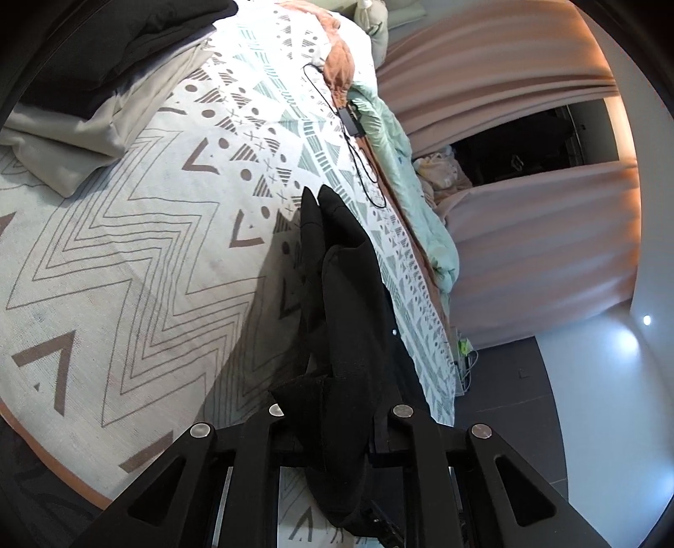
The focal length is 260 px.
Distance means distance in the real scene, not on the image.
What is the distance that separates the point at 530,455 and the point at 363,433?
199.7cm

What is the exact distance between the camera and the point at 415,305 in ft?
2.676

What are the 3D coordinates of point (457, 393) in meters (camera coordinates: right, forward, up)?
(0.959, 1.826, -0.797)

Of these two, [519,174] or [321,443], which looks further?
[519,174]

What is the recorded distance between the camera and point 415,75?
1.103 m

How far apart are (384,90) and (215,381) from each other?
171.1 centimetres

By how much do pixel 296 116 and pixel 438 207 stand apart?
128.7cm

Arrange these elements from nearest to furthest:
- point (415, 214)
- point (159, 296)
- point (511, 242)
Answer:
point (159, 296)
point (415, 214)
point (511, 242)

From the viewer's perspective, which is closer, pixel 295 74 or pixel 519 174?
pixel 295 74

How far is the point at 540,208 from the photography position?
1272mm

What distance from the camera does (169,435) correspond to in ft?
0.396

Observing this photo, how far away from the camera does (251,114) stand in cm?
29.1

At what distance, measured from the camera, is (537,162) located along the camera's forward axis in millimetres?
1466

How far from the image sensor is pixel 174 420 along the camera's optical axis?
0.420 feet

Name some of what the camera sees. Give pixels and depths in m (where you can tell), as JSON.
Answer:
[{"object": "rumpled mint quilt", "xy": [405, 169]}, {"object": "small box", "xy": [352, 120], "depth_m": 0.681}, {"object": "bedspread", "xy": [139, 261], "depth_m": 0.135}]

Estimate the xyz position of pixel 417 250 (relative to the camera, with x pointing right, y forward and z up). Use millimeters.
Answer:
(336, 1060, 181)

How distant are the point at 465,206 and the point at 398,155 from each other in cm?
56.5

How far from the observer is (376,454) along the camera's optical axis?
65mm
